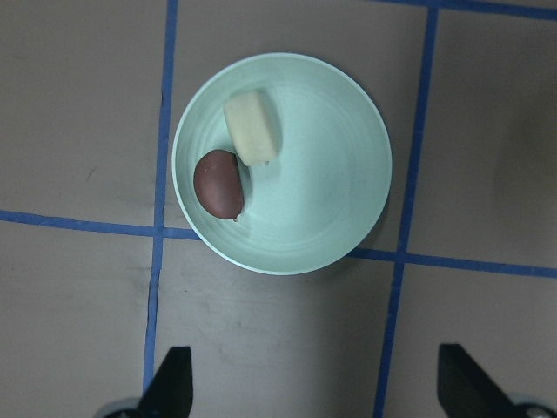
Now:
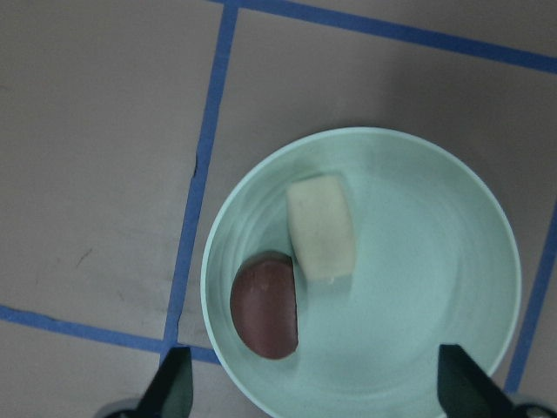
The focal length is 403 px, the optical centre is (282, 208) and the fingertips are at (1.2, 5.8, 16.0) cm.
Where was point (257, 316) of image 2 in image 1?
[211, 188]
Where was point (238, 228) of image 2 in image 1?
[196, 138]
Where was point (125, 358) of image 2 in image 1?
[129, 243]
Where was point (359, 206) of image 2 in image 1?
[279, 112]
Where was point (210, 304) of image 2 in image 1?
[180, 189]
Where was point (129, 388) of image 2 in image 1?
[134, 265]
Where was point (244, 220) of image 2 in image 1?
[199, 132]
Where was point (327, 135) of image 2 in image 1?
[246, 61]
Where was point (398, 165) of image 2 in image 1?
[300, 80]
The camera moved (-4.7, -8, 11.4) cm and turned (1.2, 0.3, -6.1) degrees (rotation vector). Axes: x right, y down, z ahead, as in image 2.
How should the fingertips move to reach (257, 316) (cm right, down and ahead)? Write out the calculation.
Match in image 1: (211, 188)
Lens distortion: small
Without the rotation = (211, 188) rotated by (-1.2, -0.3, 6.1) degrees = (211, 189)
Shift in y = 189 - 316 = -127 px
Pixels from centre = 189 - 208 = -19 px
Depth = (focal length * move down - pixels from centre * move ahead) / shift = (403 * (-8) - (-19) * 11.4) / (-127) = (-3224 - (-216.6)) / (-127) = -3007.4 / (-127) = 23.7 cm
Right of the camera = (x - centre x) * depth / focal length = (257 - 282) * 23.7 / 403 = -1.5 cm
Down from the camera = (y - centre y) * depth / focal length = (316 - 208) * 23.7 / 403 = 6.4 cm
Offset = (right, down, depth) - fingertips = (-1.5, 6.4, 23.7) - (1.2, 5.8, 16.0) = (-2.7, 0.6, 7.7) cm
Is that point where the fingertips would close? no
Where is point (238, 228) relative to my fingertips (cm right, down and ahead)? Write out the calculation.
Match in image 1: (196, 138)
Lens distortion: small
Without the rotation = (196, 138) rotated by (-1.2, -0.3, 6.1) degrees = (202, 138)
Shift in y = 138 - 228 = -90 px
Pixels from centre = 138 - 208 = -70 px
Depth = (focal length * move down - pixels from centre * move ahead) / shift = (403 * (-8) - (-70) * 11.4) / (-90) = (-3224 - (-798)) / (-90) = -2426 / (-90) = 27.0 cm
Right of the camera = (x - centre x) * depth / focal length = (238 - 282) * 27.0 / 403 = -2.9 cm
Down from the camera = (y - centre y) * depth / focal length = (228 - 208) * 27.0 / 403 = 1.3 cm
Offset = (right, down, depth) - fingertips = (-2.9, 1.3, 27.0) - (1.2, 5.8, 16.0) = (-4.1, -4.5, 11.0) cm
Is that point where the fingertips would close? no
